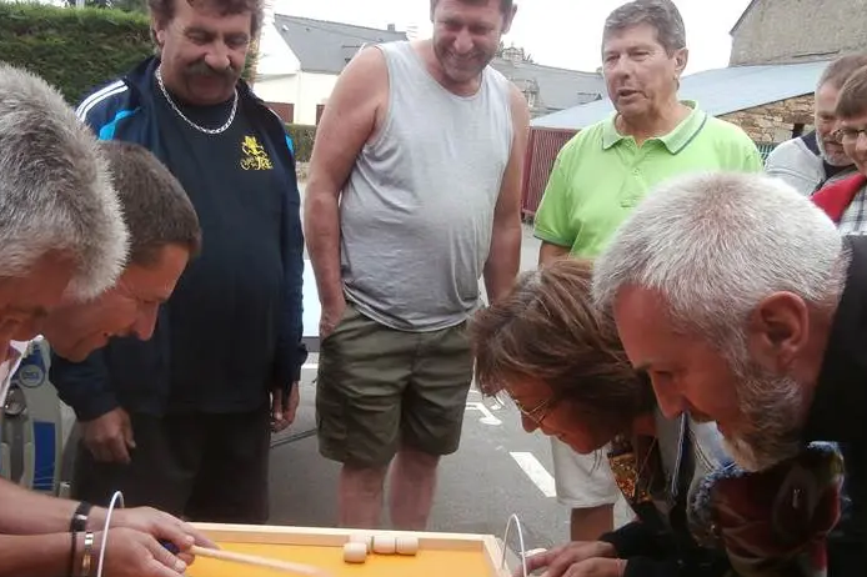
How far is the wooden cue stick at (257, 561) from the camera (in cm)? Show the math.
Edge pixels: (191, 549), (323, 572)
Physical size ≈ 25.0 cm
Size in pixels = sqrt((323 - 191)^2 + (572 - 549)^2) = 134 px
Focal length ≈ 940 px
Depth = focal length * physical size / size in pixels = 940 * 25.0 / 134 = 175.4 cm
